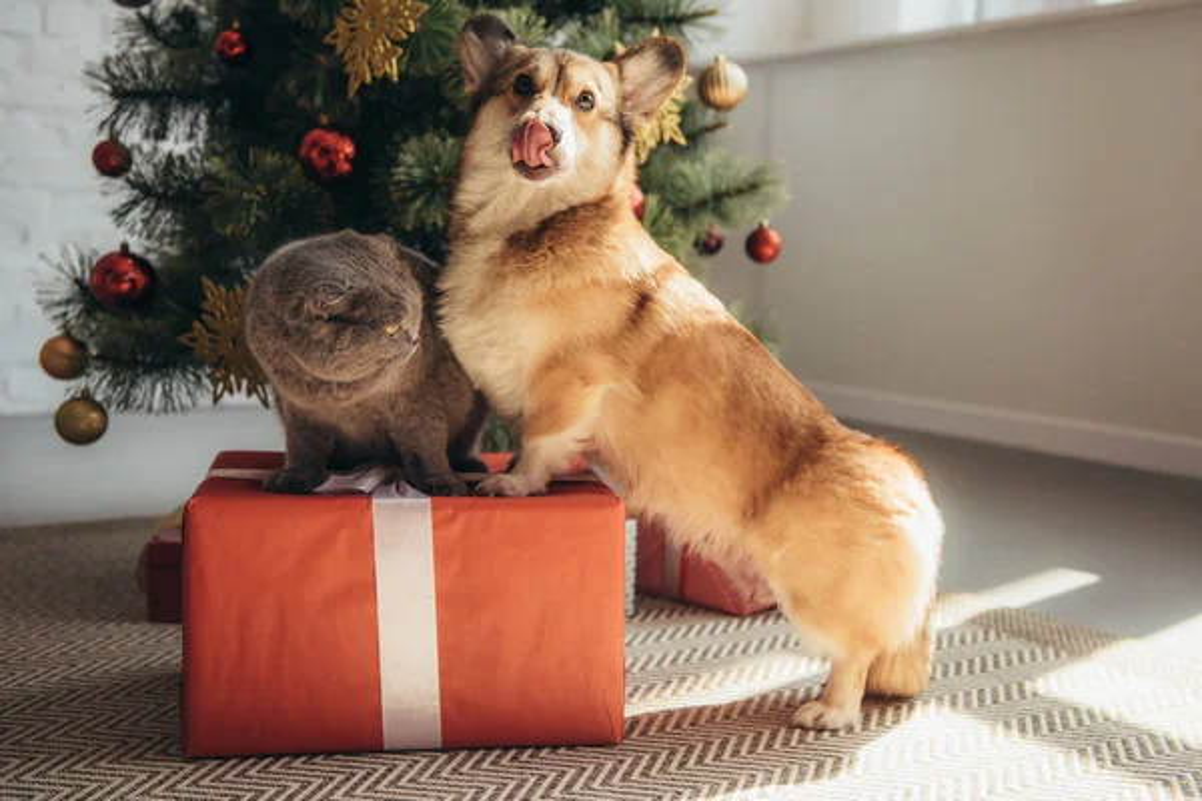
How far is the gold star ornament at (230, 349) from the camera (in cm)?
177.0
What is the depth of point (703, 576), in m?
1.86
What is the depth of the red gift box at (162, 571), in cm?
168.6
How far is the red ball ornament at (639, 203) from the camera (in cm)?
176.9
